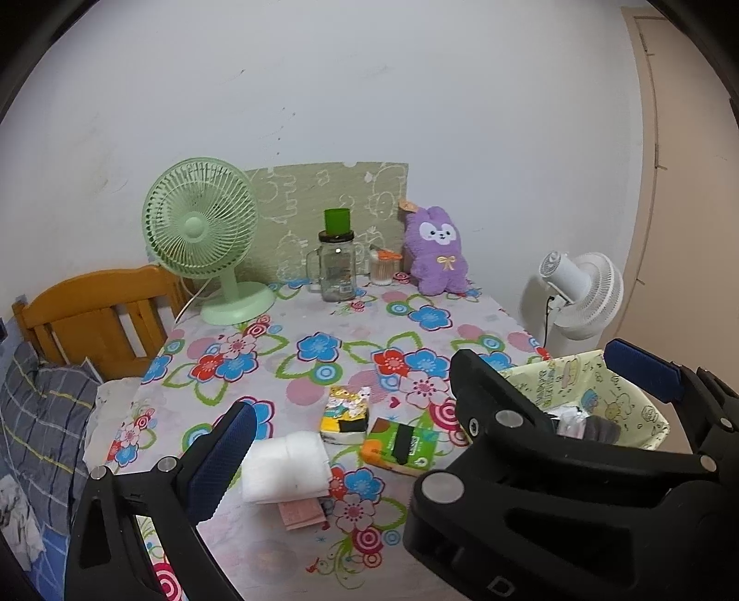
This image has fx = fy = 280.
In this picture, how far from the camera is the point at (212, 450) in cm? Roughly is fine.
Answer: Roughly 7 centimetres
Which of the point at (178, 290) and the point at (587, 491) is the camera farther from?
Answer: The point at (178, 290)
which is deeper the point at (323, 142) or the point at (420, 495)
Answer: The point at (323, 142)
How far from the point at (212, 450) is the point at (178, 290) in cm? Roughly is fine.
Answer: Roughly 68 centimetres
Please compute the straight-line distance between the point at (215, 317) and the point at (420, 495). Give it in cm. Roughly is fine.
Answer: Roughly 58 centimetres
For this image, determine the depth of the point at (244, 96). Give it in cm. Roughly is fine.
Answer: Roughly 43 centimetres
